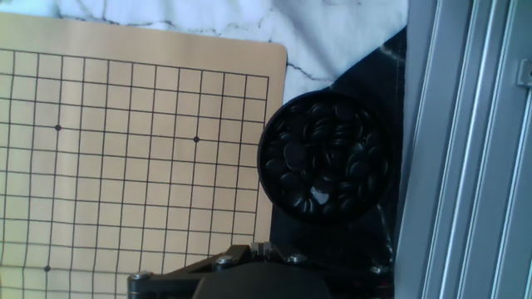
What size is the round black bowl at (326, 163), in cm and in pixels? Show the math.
Actual span ≈ 13.0 cm
Edges: (262, 133), (389, 184)
Span in the image = √((389 - 262)² + (184 - 133)²) = 137 px
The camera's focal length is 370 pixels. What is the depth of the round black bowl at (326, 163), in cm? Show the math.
Distance = focal length · actual span / span in the image = 370 · 13.0 / 137 = 35.1 cm
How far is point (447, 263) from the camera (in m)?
0.416
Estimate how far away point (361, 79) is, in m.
0.391
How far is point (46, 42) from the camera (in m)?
0.367
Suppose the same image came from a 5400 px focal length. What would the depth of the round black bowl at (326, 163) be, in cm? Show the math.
Distance = focal length · actual span / span in the image = 5400 · 13.0 / 137 = 512.4 cm
